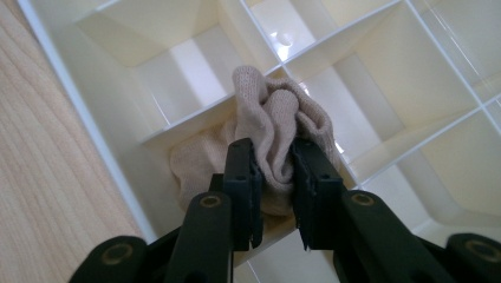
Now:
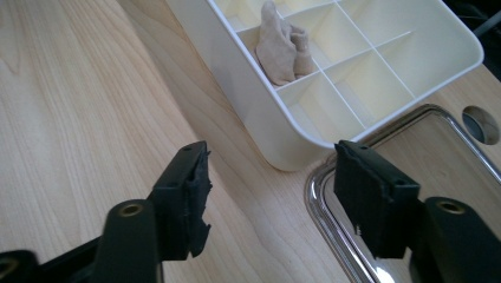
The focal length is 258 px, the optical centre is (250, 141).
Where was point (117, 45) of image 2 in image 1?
[31, 112]
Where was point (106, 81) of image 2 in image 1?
[19, 180]
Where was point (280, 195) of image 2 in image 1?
out of view
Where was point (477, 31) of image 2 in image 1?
out of view
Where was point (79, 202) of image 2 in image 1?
out of view
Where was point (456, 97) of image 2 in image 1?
out of view
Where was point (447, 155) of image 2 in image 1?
out of view
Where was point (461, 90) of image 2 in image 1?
out of view
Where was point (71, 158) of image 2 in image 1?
out of view
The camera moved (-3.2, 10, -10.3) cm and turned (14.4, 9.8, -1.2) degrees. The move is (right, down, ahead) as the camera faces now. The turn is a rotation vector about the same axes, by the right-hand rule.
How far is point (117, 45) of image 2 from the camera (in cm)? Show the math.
In image 1: (31, 112)
Lens distortion: small
With the camera's turn undone = (31, 112) rotated by (-14.4, -9.8, 1.2) degrees = (-59, 172)
Shift in x = -59 - 117 = -176 px
Pixels from centre = -59 - 250 = -309 px
Depth = (focal length · move right - pixels from centre · move ahead) / shift = (258 · (-3.2) - (-309) · (-10.3)) / (-176) = (-825.6 - 3182.7) / (-176) = -4008.3 / (-176) = 22.8 cm
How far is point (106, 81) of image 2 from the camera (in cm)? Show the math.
In image 1: (19, 180)
Lens distortion: small
With the camera's turn undone = (19, 180) rotated by (-14.4, -9.8, 1.2) degrees = (-104, 260)
Shift in x = -104 - 106 = -210 px
Pixels from centre = -104 - 250 = -354 px
Depth = (focal length · move right - pixels from centre · move ahead) / shift = (258 · (-3.2) - (-354) · (-10.3)) / (-210) = (-825.6 - 3646.2) / (-210) = -4471.8 / (-210) = 21.3 cm
